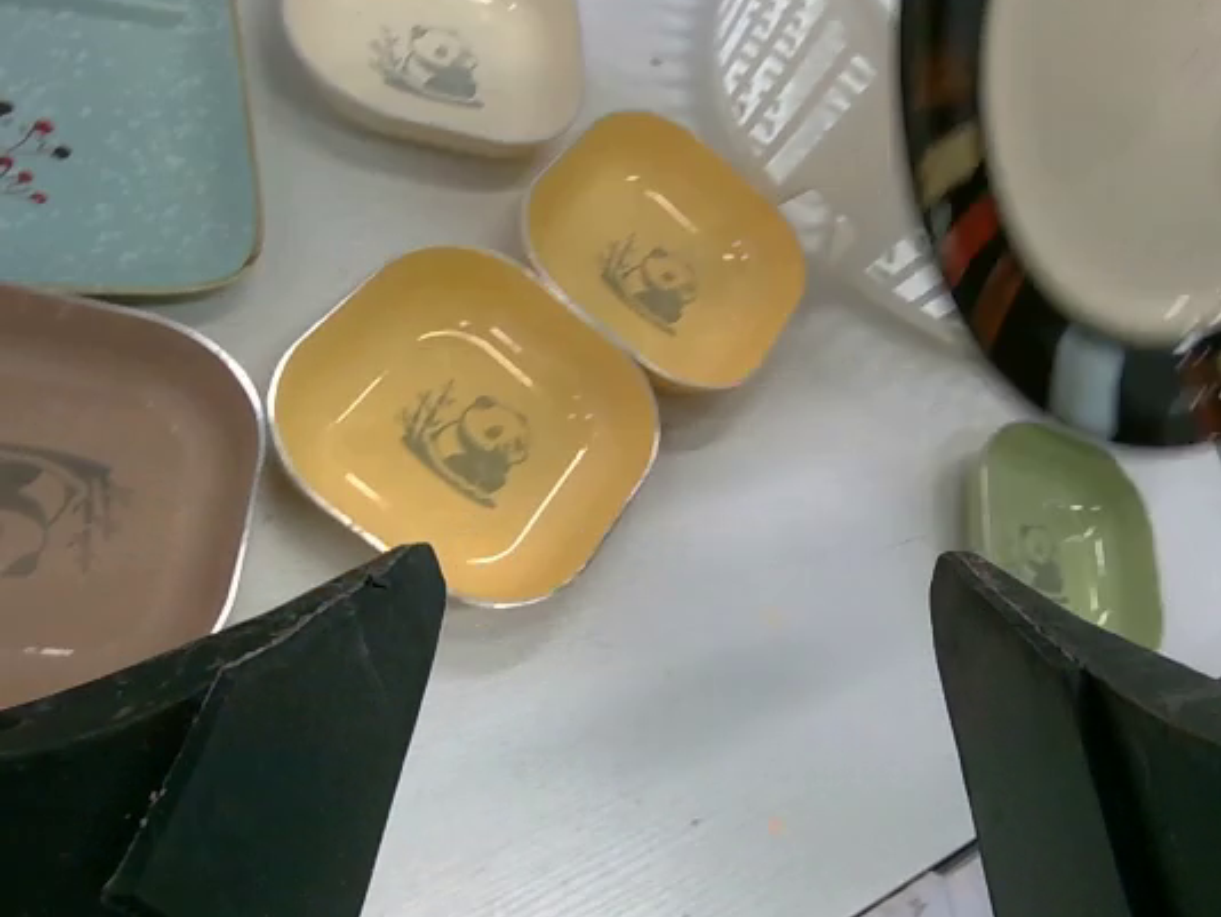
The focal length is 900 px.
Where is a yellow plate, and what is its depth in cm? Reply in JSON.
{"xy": [449, 412], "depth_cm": 40.2}
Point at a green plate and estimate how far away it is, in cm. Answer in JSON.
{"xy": [1055, 511], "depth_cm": 57.4}
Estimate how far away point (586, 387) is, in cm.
42.7
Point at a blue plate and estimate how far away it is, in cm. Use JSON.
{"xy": [129, 186], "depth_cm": 36.3}
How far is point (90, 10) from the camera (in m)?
0.375
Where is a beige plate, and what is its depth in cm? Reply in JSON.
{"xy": [435, 24], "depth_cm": 47.1}
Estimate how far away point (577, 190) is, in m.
0.463
